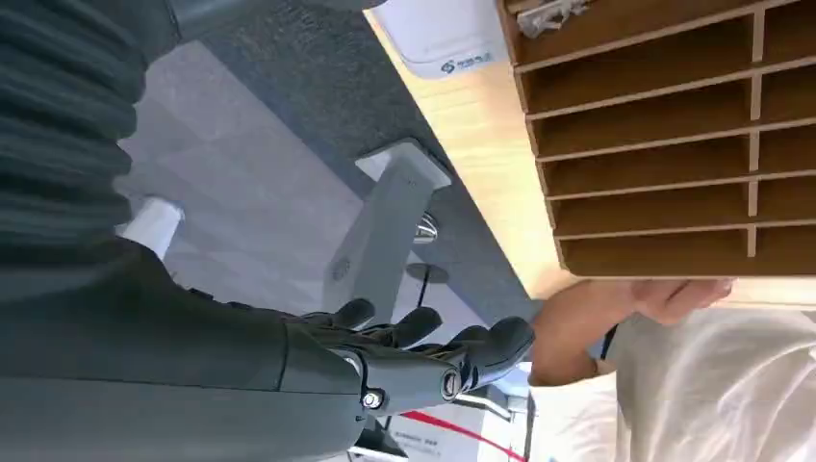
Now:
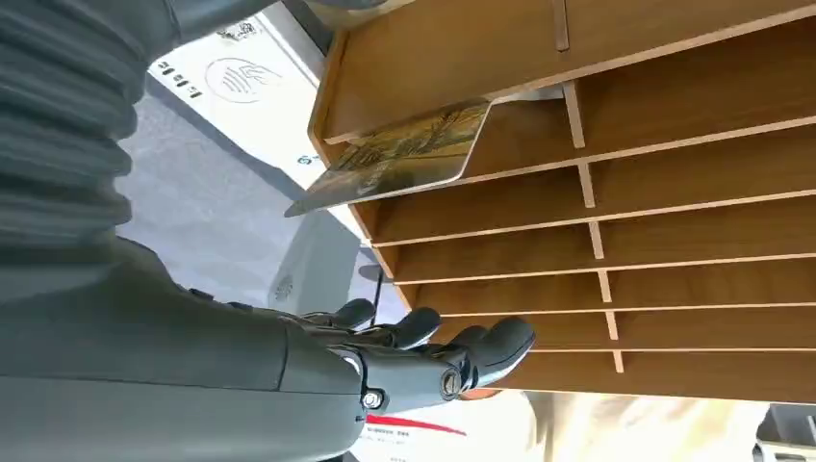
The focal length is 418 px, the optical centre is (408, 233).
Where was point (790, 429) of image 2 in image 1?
out of view
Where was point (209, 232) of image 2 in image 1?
[269, 217]
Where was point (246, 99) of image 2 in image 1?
out of view
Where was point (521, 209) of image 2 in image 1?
[680, 72]
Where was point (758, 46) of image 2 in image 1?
out of view
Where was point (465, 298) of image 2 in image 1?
[601, 180]
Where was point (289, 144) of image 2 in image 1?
[440, 47]
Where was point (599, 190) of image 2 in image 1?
[765, 47]
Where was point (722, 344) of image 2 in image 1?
out of view
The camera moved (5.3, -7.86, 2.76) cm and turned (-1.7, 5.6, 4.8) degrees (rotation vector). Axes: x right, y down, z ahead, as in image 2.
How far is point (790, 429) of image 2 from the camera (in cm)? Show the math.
In image 1: out of view, so can't triangulate
Estimated depth ≈ 192.7 cm
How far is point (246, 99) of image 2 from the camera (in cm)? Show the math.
In image 1: out of view, so can't triangulate
Estimated depth ≈ 20.8 cm
